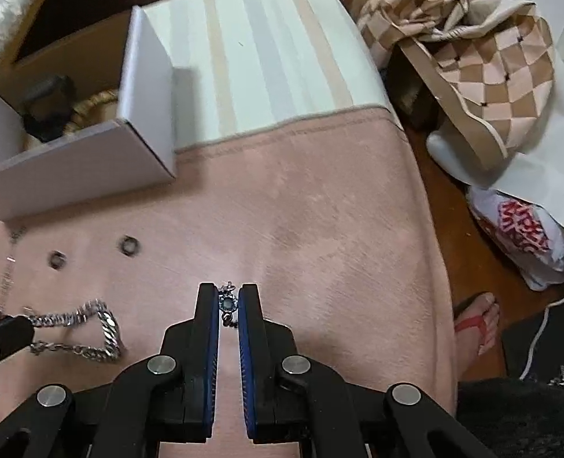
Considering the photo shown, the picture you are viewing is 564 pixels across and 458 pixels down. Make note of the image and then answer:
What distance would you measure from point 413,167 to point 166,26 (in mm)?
265

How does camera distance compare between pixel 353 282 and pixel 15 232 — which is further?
pixel 15 232

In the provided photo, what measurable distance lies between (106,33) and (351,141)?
0.202 metres

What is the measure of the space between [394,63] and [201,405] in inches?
25.99

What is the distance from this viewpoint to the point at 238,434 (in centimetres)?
17.1

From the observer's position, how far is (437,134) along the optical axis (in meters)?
0.625

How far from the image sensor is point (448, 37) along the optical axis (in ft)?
1.703

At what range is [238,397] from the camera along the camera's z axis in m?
0.179

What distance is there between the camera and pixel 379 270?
194 mm

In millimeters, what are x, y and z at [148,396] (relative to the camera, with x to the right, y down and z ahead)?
(-25, 34, 62)

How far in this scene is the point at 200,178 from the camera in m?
0.229

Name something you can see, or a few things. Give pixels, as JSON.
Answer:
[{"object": "small blue-stone charm", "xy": [228, 303]}, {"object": "heavy silver chain", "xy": [109, 331]}]

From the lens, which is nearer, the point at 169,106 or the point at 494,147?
the point at 169,106

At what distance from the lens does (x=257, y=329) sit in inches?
3.42

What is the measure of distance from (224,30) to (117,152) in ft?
0.538

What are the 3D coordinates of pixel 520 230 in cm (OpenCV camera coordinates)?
(35.7, 0.9, 44.4)

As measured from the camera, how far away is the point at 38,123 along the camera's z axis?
245 mm

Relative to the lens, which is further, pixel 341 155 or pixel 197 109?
pixel 197 109
